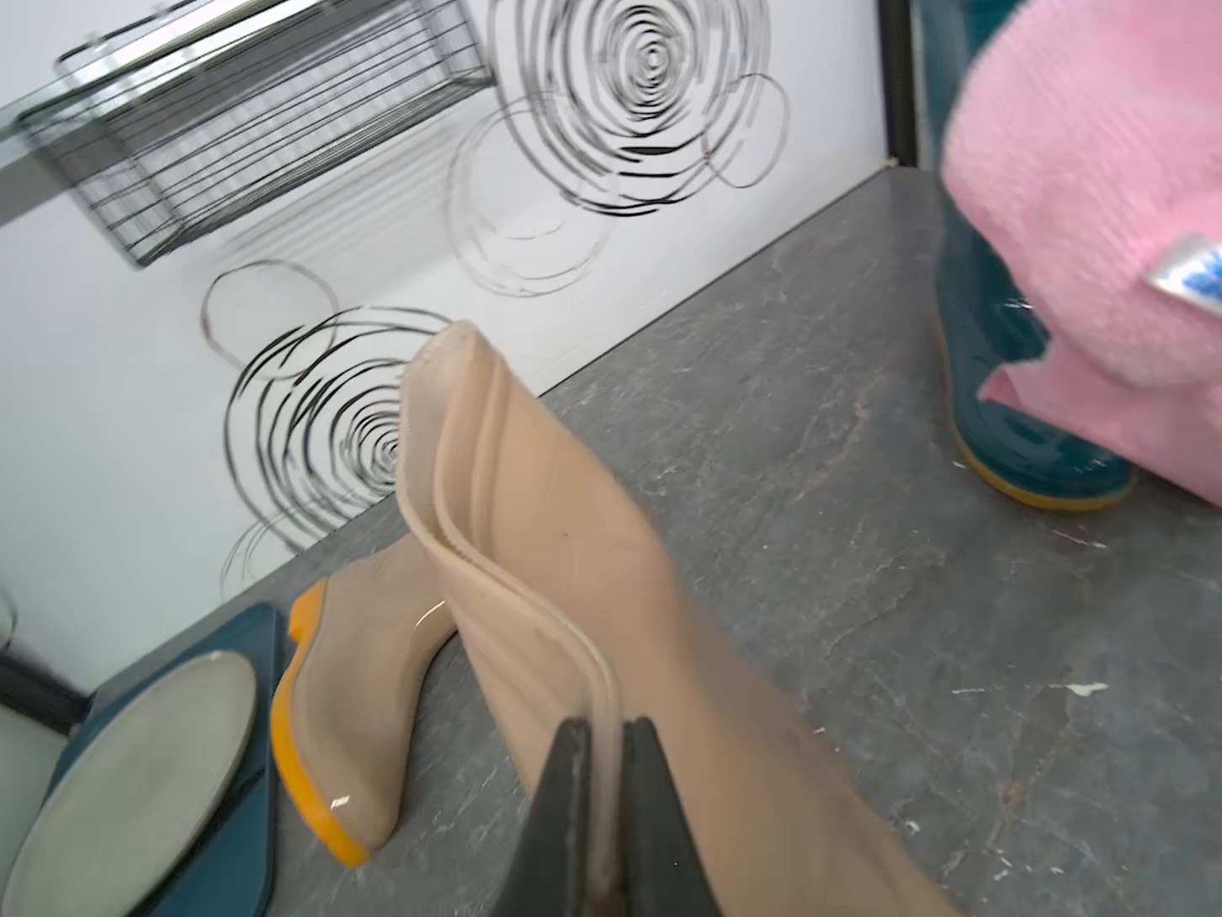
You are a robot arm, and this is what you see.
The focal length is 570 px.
At its longest, the beige rubber boot located at (369,624) measures roughly 21.7 cm.
A straight line from the beige rubber boot located at (369,624) to the grey plate located at (133,802) would be 24.0 cm long.
The width of the beige rubber boot located at (369,624) is 9.0 cm.
